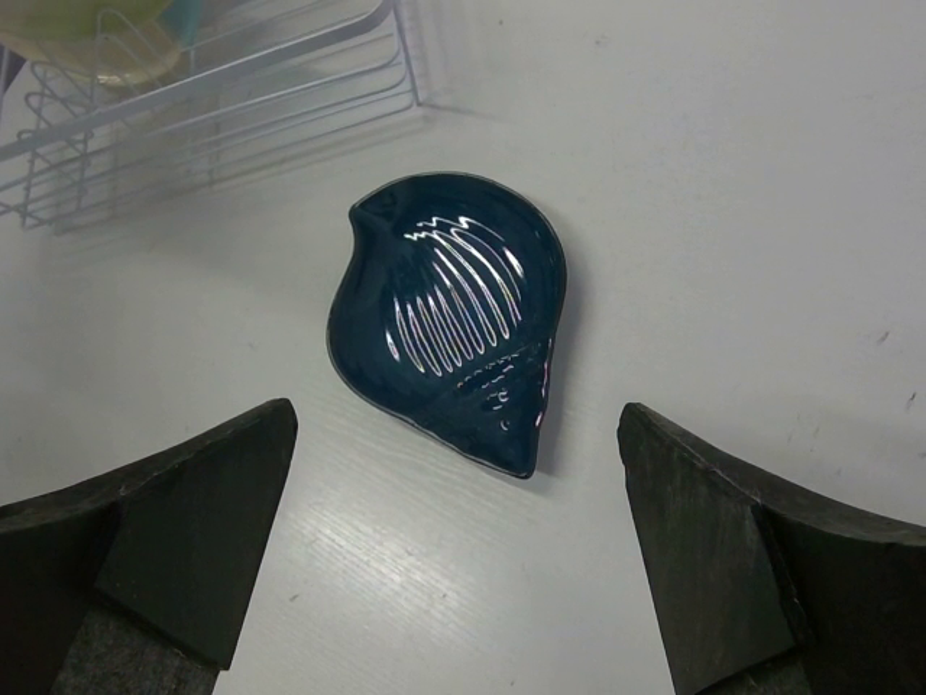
the dark-teal leaf-shaped plate @ (444, 317) or the rack @ (275, 76) closer to fingers Answer: The dark-teal leaf-shaped plate.
